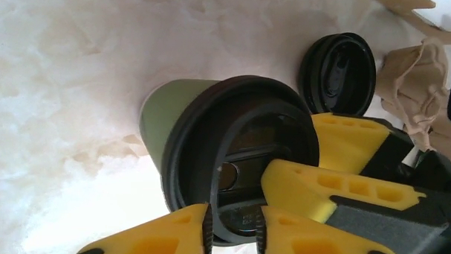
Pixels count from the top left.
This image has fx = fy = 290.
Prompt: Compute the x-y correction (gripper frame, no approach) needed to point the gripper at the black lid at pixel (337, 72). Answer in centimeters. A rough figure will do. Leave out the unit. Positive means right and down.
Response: (11, 2)

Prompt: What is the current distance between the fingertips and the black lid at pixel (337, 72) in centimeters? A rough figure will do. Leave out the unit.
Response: 24

